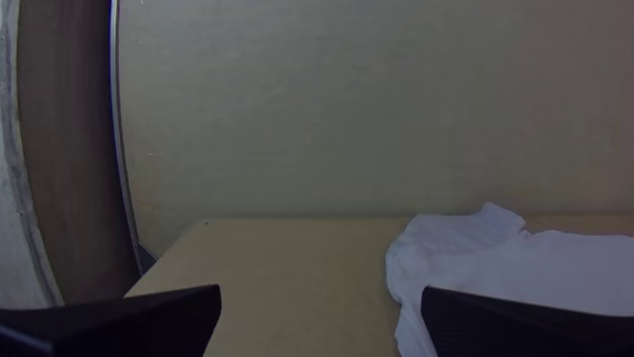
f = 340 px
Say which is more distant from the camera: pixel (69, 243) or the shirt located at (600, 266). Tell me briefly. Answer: Comparing pixel (69, 243) with the shirt located at (600, 266), the object at greater depth is pixel (69, 243).
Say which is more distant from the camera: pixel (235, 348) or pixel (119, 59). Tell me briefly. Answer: Comparing pixel (235, 348) with pixel (119, 59), the object at greater depth is pixel (119, 59).
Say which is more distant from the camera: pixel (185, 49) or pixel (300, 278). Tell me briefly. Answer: Comparing pixel (185, 49) with pixel (300, 278), the object at greater depth is pixel (185, 49).
